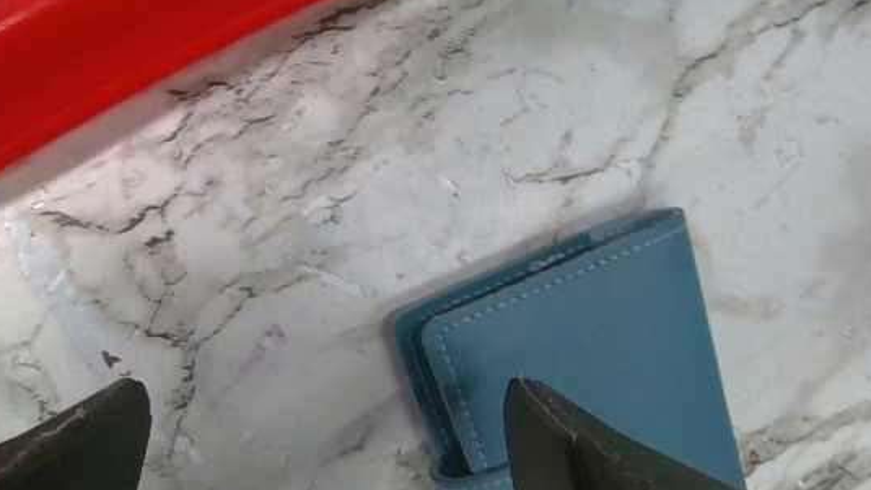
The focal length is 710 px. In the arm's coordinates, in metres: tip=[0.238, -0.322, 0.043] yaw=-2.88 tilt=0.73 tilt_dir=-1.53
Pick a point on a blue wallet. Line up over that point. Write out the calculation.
Blue wallet: at (583, 318)
Spot straight below the gripper: (310, 362)
Error right in the image: about 0.064 m
Error up in the image: about 0.013 m
Image right, in the arm's axes = (cos(yaw), sin(yaw)) = (cos(-2.88), sin(-2.88)) = (-0.966, -0.259)
Image up, in the arm's axes = (-sin(yaw), cos(yaw)) = (0.259, -0.966)
Move = error right * image right + error up * image up = 0.064 * (-0.966, -0.259) + 0.013 * (0.259, -0.966) = (-0.058, -0.029) m
Goal = tip + move = (0.238, -0.322) + (-0.058, -0.029) = (0.180, -0.351) m
Distance to move = sqrt((-0.058)^2 + (-0.029)^2) = 0.065 m
Lined up before moving (within 0.02 m)? 0.065 >= 0.02, so no
